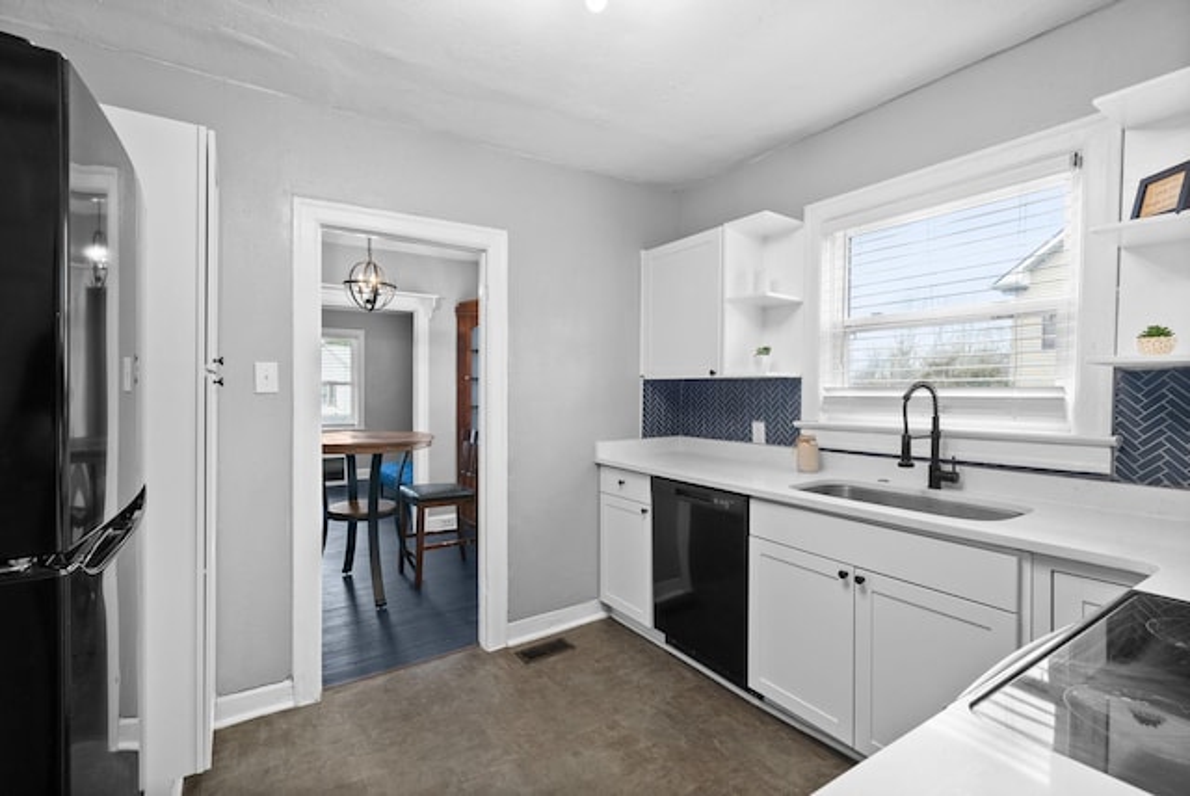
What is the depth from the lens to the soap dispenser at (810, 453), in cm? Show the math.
Edges: (808, 433), (809, 473)
Actual size parallel to the image plane ~ 18.6 cm
Size in pixels = sqrt((809 - 808)**2 + (473 - 433)**2) = 40 px
Focal length ~ 570 px
Depth = focal length * actual size / size in pixels = 570 * 18.6 / 40 = 265.1 cm
